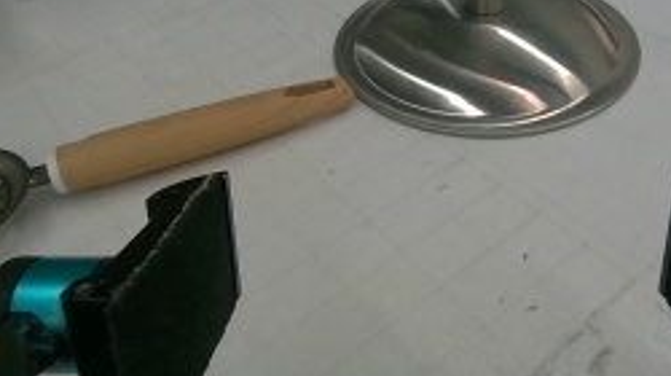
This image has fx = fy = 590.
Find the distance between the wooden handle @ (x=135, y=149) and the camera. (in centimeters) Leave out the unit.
22.3
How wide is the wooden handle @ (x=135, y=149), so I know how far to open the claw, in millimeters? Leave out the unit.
18
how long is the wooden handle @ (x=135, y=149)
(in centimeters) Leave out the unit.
12.1
